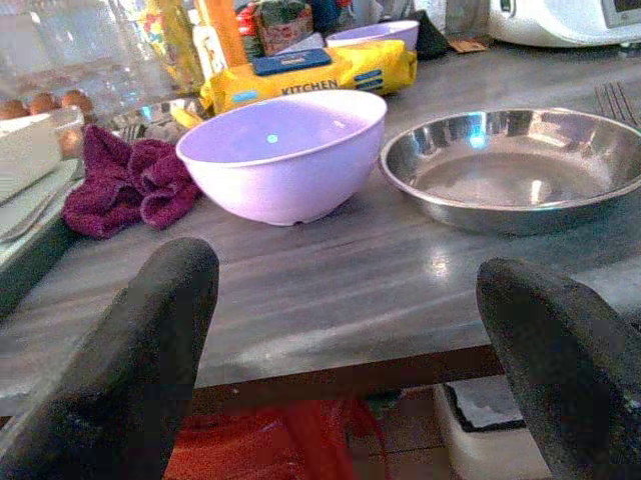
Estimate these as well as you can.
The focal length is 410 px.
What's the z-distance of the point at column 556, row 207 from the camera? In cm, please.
19.2

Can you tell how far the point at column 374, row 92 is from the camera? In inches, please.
18.4

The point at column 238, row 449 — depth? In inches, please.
18.3

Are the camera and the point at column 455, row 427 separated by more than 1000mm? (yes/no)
no

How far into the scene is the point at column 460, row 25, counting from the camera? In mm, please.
692

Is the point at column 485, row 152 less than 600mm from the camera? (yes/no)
yes

